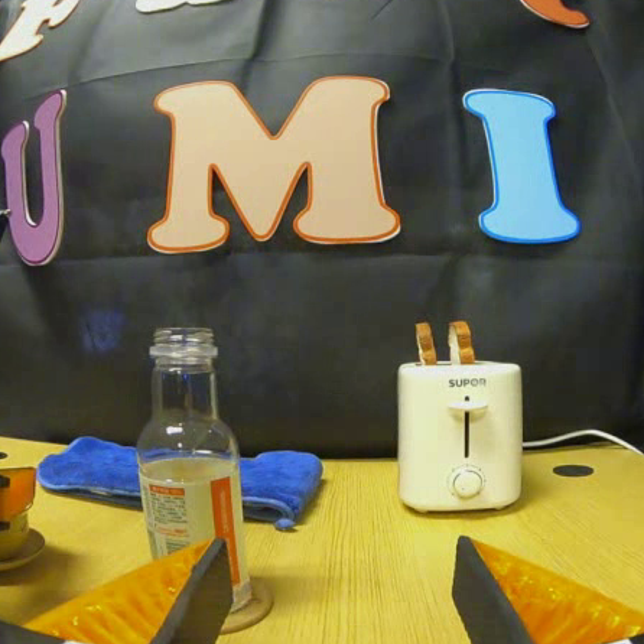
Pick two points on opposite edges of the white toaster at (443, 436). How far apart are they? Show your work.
Real size ≈ 13.3 cm
Opposite edges: (397, 436), (521, 436)
Size in the image = 521 − 397 = 124 px
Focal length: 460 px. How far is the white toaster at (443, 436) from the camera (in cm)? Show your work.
Distance = focal length × real size ÷ size in the image = 460 × 13.3 ÷ 124 = 49.3 cm
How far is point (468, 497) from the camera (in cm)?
44.8
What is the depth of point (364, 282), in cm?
69.1
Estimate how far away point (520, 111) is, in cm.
66.7
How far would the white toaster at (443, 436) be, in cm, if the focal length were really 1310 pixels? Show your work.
Distance = focal length × real size ÷ size in the image = 1310 × 13.3 ÷ 124 = 140.5 cm
